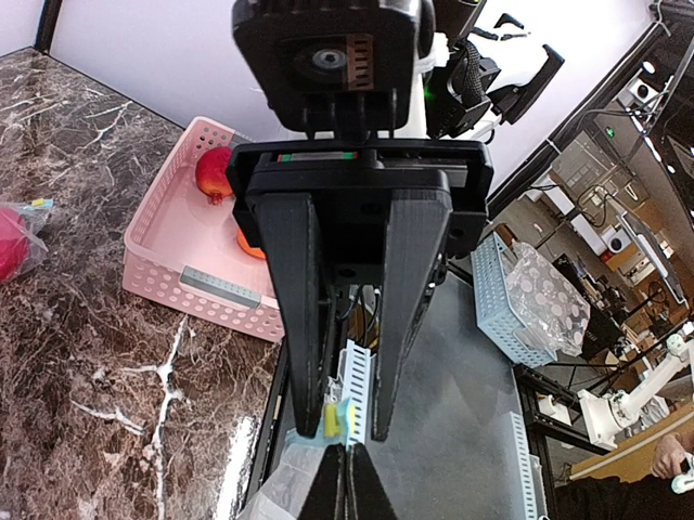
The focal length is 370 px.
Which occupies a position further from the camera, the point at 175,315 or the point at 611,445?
the point at 611,445

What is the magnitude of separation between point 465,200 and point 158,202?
0.405 meters

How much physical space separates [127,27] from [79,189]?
40.0 cm

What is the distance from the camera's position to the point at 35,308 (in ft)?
0.911

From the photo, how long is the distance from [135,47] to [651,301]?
207.68 inches

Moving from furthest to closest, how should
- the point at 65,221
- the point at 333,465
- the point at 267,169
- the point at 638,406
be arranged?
the point at 638,406
the point at 65,221
the point at 267,169
the point at 333,465

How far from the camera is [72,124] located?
0.446 m

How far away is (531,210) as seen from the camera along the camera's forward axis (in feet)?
12.593

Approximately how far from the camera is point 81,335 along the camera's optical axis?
11.66 inches

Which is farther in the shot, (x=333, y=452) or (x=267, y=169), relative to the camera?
(x=267, y=169)

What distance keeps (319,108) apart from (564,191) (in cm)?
70.7

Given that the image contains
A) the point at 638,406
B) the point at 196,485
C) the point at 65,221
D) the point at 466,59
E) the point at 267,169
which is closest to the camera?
the point at 267,169

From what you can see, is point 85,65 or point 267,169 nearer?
point 267,169

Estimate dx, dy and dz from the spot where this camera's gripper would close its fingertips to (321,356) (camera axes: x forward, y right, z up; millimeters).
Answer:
(24, -8, 24)

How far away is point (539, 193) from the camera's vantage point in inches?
25.49

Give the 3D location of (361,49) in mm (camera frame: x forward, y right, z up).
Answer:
(67, 5, 43)

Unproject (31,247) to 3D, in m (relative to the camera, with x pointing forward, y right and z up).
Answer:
(0.253, -0.272, 0.012)

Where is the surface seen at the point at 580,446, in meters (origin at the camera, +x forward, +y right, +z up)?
(0.664, 0.567, -0.432)

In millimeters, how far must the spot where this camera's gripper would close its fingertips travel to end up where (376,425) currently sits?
16

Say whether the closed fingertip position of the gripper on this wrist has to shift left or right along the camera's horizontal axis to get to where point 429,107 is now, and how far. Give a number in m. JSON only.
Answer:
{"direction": "right", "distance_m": 0.055}

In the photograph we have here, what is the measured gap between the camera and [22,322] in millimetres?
261

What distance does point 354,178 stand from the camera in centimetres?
12.1

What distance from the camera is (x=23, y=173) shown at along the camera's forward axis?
13.63 inches

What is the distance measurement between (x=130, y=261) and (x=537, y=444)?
0.731 m

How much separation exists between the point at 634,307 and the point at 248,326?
16.547ft

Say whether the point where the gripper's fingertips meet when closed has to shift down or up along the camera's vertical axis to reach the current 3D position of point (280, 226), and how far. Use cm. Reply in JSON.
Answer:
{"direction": "up", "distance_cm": 6.5}

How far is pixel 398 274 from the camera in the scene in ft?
0.364
